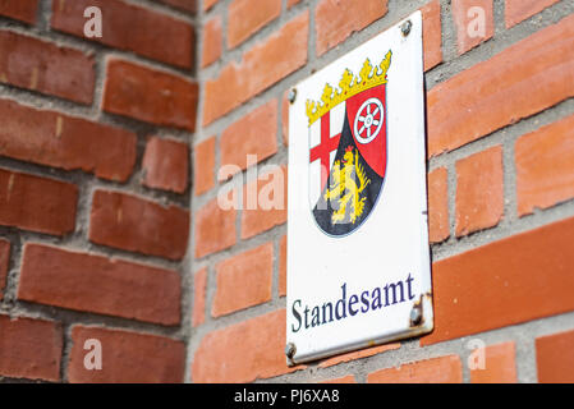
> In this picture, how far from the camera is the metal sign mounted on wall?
approximately 1.38 m
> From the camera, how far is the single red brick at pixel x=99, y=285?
approximately 1.59 m
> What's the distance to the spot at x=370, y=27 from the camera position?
approximately 1.45 m
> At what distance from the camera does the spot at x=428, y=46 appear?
approximately 1.36 m
